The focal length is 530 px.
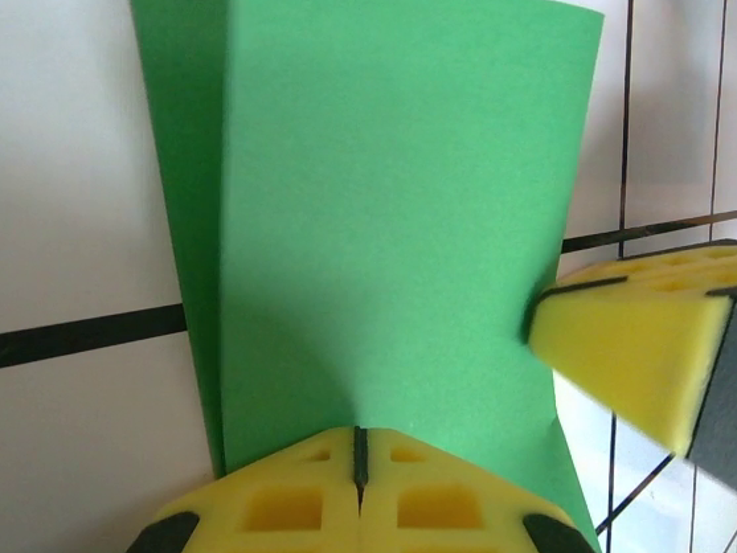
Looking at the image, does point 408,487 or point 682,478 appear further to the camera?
point 682,478

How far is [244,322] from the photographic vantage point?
79 millimetres

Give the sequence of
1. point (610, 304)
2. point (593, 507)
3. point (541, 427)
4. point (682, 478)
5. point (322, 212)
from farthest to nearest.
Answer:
point (682, 478), point (593, 507), point (541, 427), point (610, 304), point (322, 212)

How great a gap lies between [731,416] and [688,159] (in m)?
0.139

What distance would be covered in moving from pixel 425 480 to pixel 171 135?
0.191 ft

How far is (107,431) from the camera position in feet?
0.221

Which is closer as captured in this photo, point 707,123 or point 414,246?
point 414,246

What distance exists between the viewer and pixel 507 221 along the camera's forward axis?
0.387 feet

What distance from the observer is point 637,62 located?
169 millimetres

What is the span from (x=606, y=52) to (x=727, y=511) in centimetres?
29.4

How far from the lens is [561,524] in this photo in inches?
2.48

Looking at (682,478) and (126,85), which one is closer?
(126,85)

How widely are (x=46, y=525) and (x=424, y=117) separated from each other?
0.276 ft

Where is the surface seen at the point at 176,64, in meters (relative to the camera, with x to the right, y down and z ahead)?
(-0.026, -0.028, 0.068)

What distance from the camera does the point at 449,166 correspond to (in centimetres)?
10.2

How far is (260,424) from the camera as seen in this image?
83mm

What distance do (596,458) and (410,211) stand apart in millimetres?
126

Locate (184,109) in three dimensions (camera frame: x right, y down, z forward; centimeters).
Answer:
(-2.5, -2.3, 7.0)

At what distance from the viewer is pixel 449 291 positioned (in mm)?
110

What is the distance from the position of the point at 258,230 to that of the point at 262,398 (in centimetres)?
2.7

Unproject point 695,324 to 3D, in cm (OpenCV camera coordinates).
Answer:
(6.6, 1.0, 10.7)

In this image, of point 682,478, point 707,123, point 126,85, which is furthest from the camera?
point 682,478

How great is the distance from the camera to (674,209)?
0.673 ft
